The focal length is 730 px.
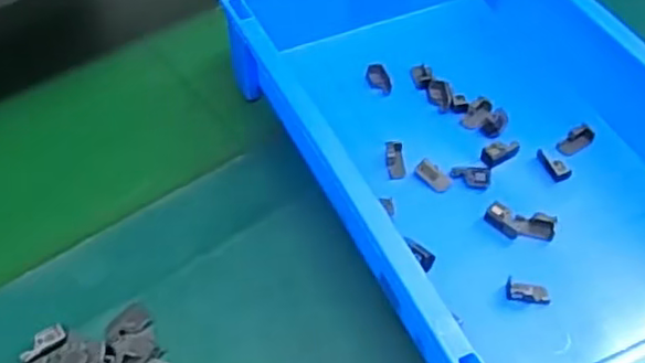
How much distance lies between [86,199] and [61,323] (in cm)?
14.4

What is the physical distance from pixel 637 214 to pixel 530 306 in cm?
9.0

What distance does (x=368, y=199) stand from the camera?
346 millimetres

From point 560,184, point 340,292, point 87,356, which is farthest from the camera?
point 560,184

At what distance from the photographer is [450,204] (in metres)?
0.413

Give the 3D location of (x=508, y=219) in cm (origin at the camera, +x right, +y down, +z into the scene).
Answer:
(10.1, 2.0, 40.2)

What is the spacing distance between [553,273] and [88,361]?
0.239 metres

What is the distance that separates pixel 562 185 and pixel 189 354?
22.9 cm

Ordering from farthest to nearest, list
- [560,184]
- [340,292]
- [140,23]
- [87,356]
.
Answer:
[140,23], [560,184], [340,292], [87,356]

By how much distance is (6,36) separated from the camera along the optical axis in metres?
0.562

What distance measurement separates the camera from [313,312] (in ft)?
1.235

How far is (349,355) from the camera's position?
0.364 meters

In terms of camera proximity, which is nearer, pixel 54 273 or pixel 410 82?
pixel 54 273

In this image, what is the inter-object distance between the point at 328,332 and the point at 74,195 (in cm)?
22.0

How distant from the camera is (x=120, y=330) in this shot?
0.365 m

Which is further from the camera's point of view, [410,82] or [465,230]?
[410,82]

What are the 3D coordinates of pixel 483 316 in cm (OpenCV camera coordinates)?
(8.0, 6.7, 36.9)

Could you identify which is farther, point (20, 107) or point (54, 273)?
point (20, 107)

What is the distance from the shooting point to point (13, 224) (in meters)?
0.478

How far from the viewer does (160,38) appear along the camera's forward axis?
1.683 feet

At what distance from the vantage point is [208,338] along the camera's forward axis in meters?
0.367

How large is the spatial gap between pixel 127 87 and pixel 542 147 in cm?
27.7

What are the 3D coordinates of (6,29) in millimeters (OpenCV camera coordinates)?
(-247, -119, 561)
